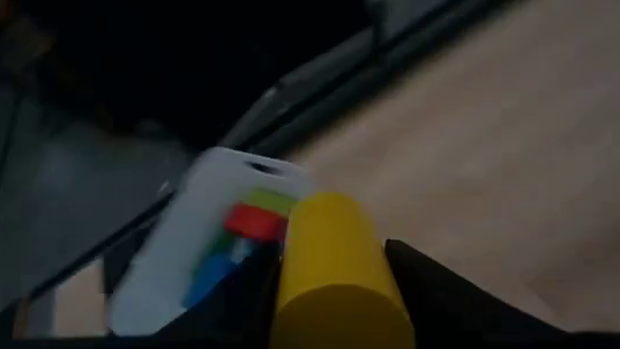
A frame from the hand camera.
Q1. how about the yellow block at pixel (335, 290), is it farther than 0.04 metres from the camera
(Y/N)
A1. Y

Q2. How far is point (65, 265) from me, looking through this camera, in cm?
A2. 187.0 centimetres

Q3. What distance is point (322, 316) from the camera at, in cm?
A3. 6.7 centimetres

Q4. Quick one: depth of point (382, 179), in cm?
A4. 37.4 centimetres

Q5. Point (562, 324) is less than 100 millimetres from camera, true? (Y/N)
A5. N

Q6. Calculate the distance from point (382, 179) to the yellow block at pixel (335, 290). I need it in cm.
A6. 31.6 centimetres

